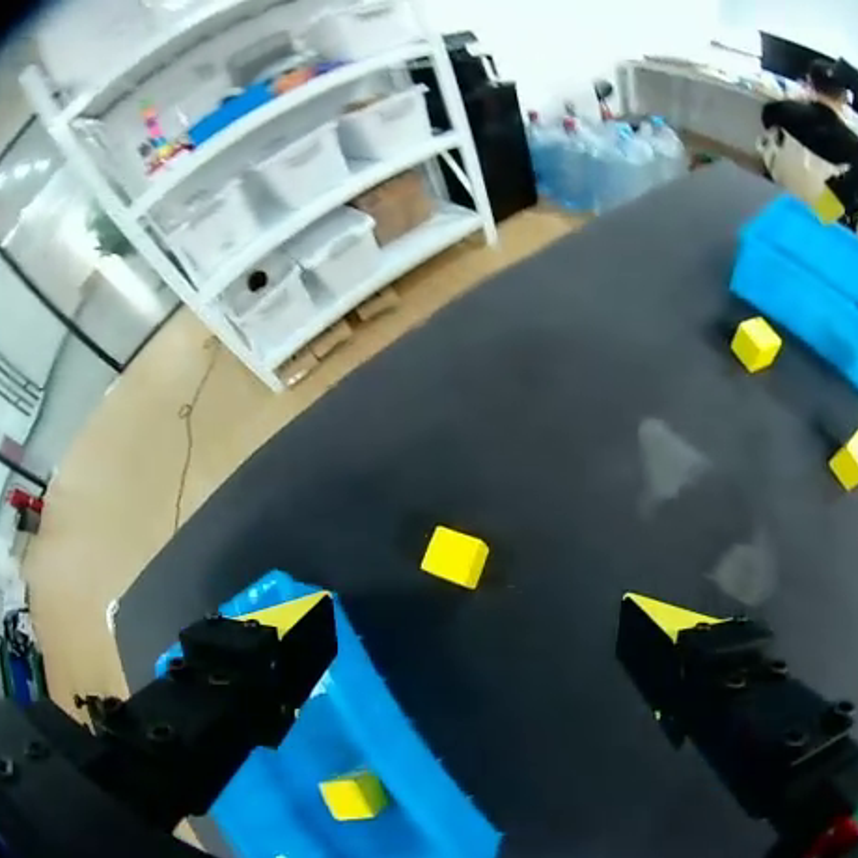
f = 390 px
Q: Give your best guess for how wide the yellow cube @ [454, 558] is. Report lengths in mm.
A: 34
